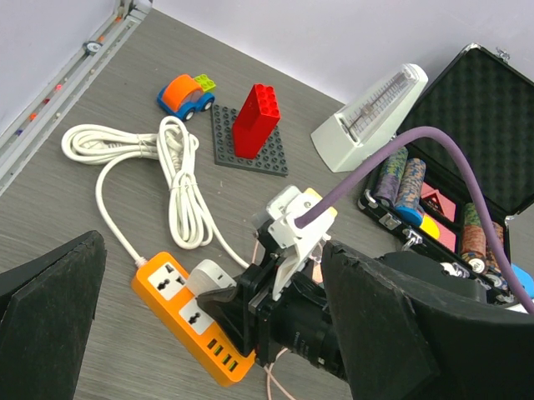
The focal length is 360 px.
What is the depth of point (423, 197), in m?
0.696
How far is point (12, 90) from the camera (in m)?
0.492
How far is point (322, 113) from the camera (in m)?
0.754
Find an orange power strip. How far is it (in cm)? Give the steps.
Pixel: (160, 289)
Endpoints: (145, 264), (244, 375)
Span in the image = √((244 - 145)² + (375 - 264)²) = 149 px
True span ≈ 15.8 cm
Depth = focal length · true span / span in the image = 360 · 15.8 / 149 = 38.2 cm
